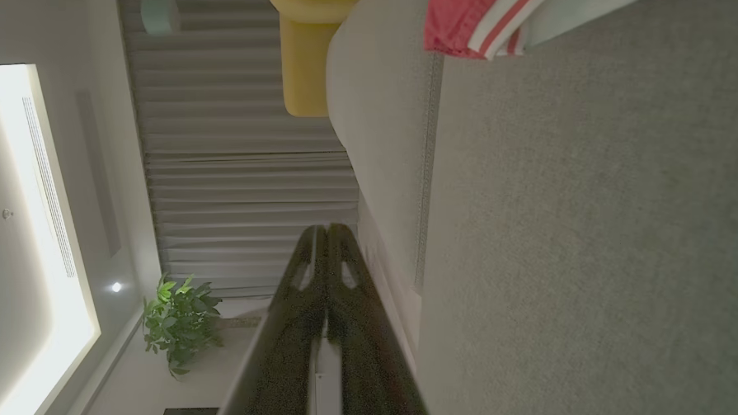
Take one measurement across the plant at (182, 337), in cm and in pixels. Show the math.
Real size: about 72.8 cm
Opposite edges: (181, 286), (183, 374)
Size in the image = sqrt((183 - 181)^2 + (374 - 286)^2) = 88 px
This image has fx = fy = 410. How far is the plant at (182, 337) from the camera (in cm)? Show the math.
Depth = focal length * real size / size in the image = 410 * 72.8 / 88 = 339.2 cm
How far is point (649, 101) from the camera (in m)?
0.139
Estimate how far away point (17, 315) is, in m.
2.777
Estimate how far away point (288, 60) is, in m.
2.739
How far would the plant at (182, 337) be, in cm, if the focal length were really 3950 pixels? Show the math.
Depth = focal length * real size / size in the image = 3950 * 72.8 / 88 = 3267.7 cm
